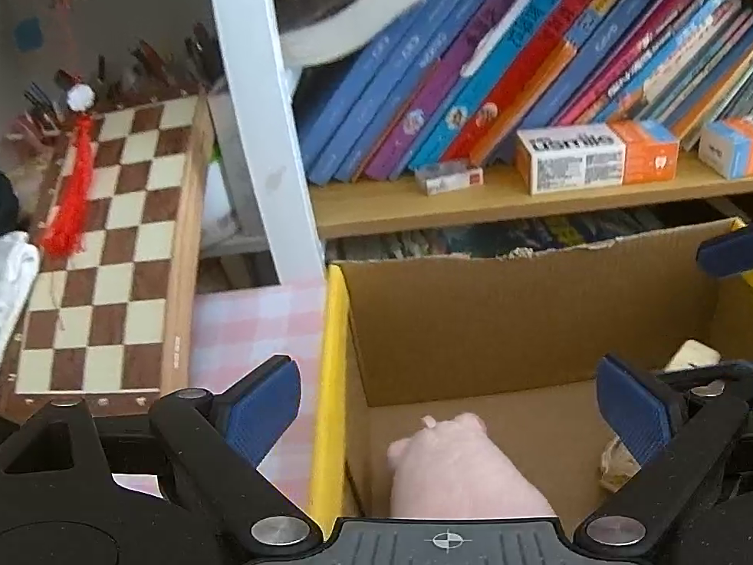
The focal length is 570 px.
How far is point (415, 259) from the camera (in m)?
0.299
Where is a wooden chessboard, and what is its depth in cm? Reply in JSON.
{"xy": [101, 333], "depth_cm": 32.7}
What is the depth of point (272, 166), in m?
0.420
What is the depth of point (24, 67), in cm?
59.3
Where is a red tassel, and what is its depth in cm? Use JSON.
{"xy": [63, 236], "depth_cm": 36.1}
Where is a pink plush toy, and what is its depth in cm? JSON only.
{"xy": [450, 472], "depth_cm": 23.5}
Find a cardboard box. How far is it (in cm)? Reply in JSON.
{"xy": [578, 156], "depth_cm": 48.7}
